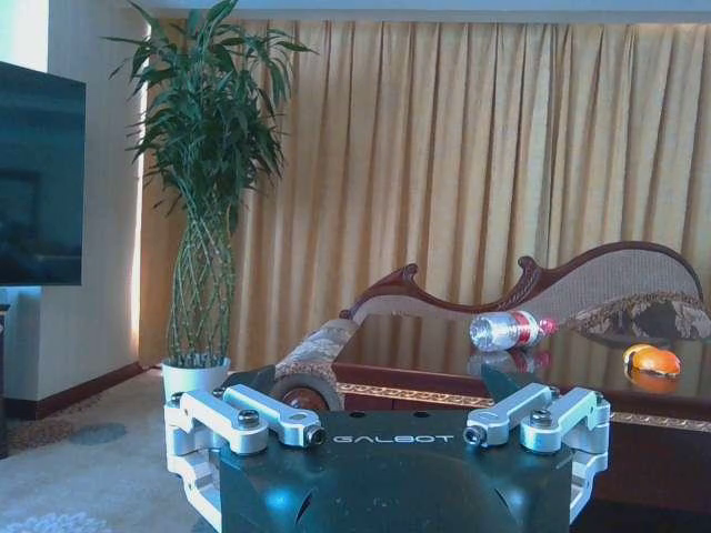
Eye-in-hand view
camera range to the red label at (520, 328): 0.73 meters.
front-most of the spot at pixel (466, 399), the spot at pixel (207, 332): The spot at pixel (466, 399).
est. distance the spot at pixel (207, 332) to the red label at (520, 328): 1.88 meters.
depth of the spot at pixel (504, 273): 2.59 meters.
the spot at pixel (34, 280) camera range: 1.90 meters.
